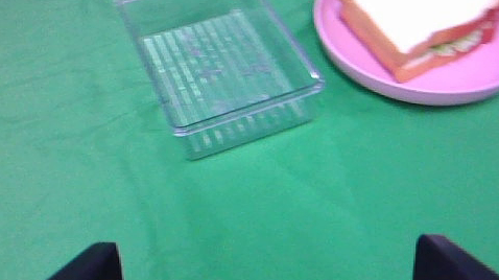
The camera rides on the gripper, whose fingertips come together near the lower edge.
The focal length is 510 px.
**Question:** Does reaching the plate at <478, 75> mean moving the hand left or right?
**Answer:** right

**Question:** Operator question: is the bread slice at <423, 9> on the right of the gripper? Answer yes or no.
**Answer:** Yes

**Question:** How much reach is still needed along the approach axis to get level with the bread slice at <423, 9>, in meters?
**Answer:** 0.387

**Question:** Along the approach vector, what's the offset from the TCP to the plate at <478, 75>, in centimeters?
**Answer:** 36.9

